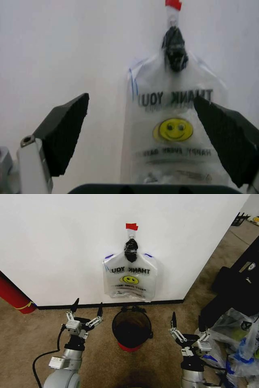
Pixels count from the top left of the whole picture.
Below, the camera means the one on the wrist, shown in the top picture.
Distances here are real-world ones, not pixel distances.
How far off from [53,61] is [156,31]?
0.32 metres

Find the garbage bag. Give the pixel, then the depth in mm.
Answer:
[174, 133], 444 mm

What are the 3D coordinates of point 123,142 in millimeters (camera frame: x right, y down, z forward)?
(-15, 99, 388)

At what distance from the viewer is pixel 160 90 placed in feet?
1.40

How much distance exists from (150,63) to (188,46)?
6.38 inches

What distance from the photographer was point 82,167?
437mm

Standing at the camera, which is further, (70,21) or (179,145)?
(179,145)

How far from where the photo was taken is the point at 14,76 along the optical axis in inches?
14.12

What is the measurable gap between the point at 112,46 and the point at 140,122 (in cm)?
19.9

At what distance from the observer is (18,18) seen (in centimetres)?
34.2

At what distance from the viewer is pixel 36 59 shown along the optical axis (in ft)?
1.20

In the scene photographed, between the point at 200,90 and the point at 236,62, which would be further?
the point at 236,62

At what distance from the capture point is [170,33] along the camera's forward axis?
423mm

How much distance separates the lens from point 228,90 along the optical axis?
20.60 inches

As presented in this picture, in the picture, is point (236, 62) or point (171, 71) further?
point (236, 62)

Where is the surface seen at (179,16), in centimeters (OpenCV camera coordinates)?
(16.9, -20.5, 43.7)

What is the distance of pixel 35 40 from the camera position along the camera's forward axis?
1.172 ft

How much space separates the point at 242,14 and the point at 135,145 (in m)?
0.54
